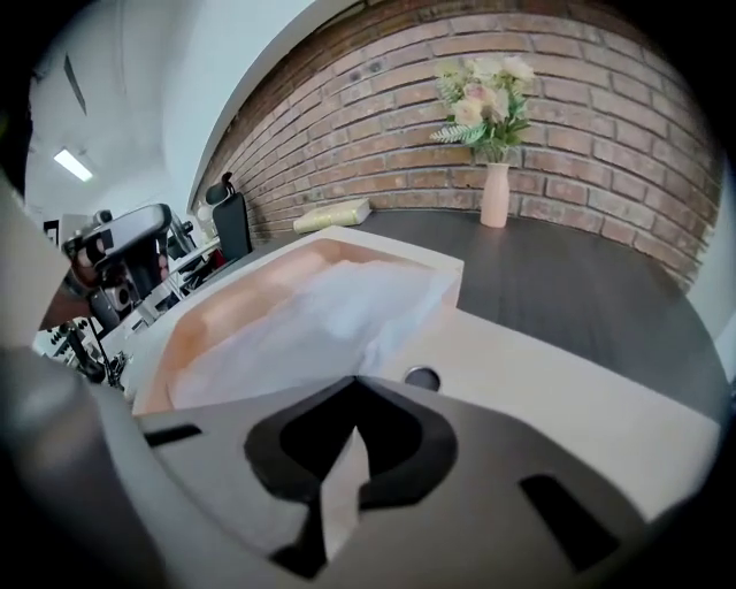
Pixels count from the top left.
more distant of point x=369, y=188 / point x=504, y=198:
Point x=369, y=188
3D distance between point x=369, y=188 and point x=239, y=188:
110 cm
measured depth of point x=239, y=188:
100 cm
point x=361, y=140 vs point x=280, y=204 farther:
Point x=280, y=204
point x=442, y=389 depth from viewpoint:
11 cm
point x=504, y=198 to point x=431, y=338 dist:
35 cm
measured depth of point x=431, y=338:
15 cm
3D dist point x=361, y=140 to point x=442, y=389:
64 cm
